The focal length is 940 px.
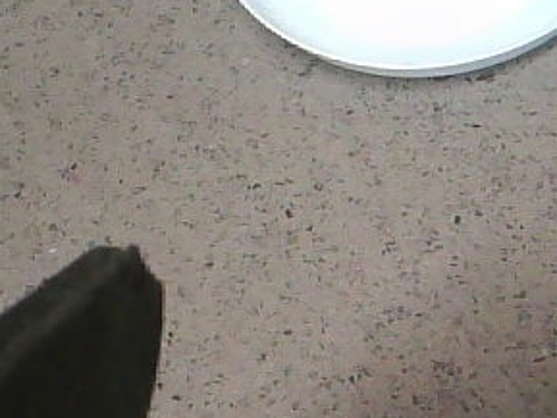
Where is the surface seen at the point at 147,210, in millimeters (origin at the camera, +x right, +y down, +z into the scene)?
(-48, 0, 366)

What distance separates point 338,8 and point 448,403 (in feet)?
0.54

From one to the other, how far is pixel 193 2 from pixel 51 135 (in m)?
0.08

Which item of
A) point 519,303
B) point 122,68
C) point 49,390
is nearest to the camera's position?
point 49,390

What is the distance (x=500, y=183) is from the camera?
0.34 m

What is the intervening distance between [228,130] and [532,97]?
0.12m

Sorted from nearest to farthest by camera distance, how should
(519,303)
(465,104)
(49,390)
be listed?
(49,390)
(519,303)
(465,104)

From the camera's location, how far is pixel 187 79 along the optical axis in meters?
0.39

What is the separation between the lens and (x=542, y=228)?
0.32 meters

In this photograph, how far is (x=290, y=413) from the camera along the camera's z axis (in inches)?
12.56

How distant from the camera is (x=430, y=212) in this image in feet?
1.10

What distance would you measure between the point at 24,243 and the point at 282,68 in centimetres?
11.7

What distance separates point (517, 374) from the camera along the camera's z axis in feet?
1.00

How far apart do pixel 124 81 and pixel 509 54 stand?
0.518 ft

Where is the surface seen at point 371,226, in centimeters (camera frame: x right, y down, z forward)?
(3.3, 0.6, 34.0)

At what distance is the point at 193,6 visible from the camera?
0.40 metres

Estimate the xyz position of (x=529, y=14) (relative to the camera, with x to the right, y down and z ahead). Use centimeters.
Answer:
(9.7, -7.6, 35.6)

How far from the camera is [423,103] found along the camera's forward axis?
1.170 feet

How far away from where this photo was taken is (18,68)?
411 mm

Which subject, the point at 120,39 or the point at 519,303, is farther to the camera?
the point at 120,39

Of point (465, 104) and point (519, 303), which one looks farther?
point (465, 104)

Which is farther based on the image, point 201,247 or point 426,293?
point 201,247

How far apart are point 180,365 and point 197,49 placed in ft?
0.43
